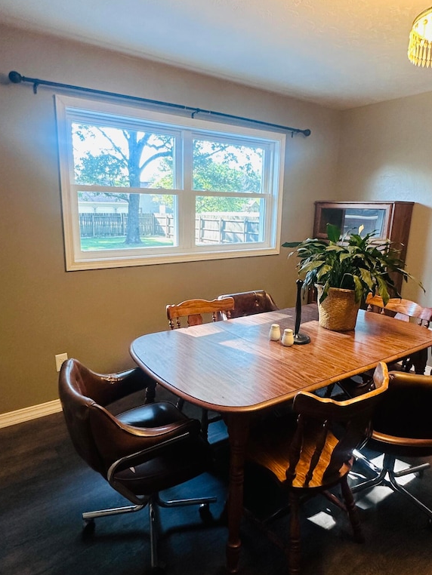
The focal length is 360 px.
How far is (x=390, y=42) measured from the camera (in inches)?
89.3

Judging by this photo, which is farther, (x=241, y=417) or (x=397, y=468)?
(x=397, y=468)

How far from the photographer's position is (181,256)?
3.11m

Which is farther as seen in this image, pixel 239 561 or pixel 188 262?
pixel 188 262

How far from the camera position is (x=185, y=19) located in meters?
2.06

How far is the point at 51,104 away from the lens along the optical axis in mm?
2366

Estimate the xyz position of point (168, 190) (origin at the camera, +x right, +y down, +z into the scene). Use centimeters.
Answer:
(-40, -80, 303)

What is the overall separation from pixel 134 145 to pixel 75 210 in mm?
711

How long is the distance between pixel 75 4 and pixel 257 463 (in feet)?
7.99

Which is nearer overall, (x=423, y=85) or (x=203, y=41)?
(x=203, y=41)

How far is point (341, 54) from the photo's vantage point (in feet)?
8.08

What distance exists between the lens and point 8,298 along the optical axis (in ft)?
7.87

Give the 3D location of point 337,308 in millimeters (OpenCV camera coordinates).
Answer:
(699, 120, 2093)

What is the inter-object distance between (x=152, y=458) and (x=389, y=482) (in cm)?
135

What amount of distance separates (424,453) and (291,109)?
3.09 m

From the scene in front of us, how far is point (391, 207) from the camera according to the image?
317 centimetres

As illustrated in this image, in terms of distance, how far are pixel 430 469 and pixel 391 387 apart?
1102 mm

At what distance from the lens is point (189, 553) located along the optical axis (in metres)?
1.58

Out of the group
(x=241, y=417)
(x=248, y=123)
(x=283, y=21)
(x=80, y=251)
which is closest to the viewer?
(x=241, y=417)

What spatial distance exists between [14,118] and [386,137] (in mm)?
3140

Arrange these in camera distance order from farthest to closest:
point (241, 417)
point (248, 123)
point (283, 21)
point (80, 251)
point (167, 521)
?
point (248, 123), point (80, 251), point (283, 21), point (167, 521), point (241, 417)

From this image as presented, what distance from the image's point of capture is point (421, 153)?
3.22m

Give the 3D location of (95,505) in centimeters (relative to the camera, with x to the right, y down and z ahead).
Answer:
(-60, 109, 181)
